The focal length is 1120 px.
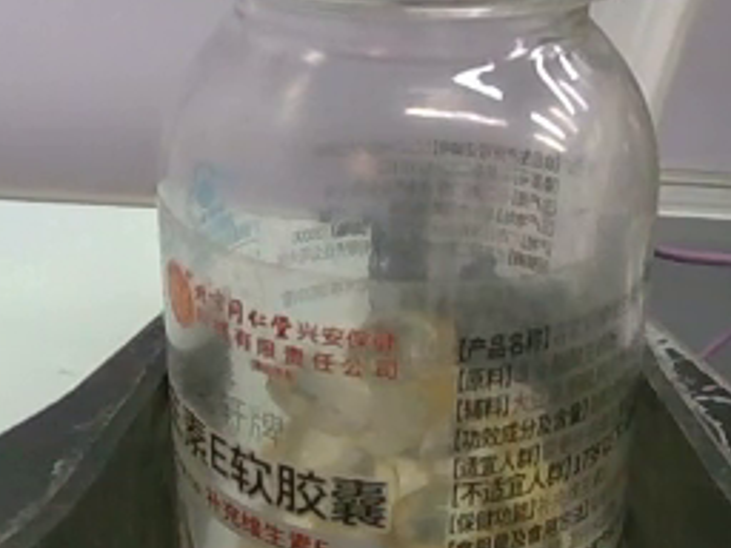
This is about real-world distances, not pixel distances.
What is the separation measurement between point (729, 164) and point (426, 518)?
80.6 cm

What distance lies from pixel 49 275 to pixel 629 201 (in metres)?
0.684

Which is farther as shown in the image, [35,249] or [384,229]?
[35,249]

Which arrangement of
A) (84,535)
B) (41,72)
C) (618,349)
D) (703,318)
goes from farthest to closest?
(41,72) > (703,318) > (618,349) > (84,535)

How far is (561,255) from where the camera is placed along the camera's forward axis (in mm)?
107

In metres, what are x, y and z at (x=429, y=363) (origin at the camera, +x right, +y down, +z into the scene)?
(0.006, 0.008, 0.107)

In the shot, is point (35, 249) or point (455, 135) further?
point (35, 249)

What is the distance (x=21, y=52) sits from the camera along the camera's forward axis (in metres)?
0.800

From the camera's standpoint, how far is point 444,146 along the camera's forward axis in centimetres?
10.1

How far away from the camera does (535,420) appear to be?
112mm

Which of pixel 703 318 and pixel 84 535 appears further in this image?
pixel 703 318

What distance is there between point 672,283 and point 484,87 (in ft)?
2.293

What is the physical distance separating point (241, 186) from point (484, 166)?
0.023 meters

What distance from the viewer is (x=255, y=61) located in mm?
106

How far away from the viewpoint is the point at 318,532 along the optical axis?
11.5cm

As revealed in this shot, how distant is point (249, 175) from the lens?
0.105m

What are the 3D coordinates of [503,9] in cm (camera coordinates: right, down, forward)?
(1.3, -2.4, 9.9)

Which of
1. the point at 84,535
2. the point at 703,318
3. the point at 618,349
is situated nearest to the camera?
the point at 84,535

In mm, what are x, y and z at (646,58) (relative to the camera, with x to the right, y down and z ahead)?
(127, -97, 491)

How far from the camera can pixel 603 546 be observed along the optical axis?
0.125 metres

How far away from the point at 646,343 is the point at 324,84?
50 millimetres

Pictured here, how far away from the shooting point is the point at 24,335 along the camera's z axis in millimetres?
710
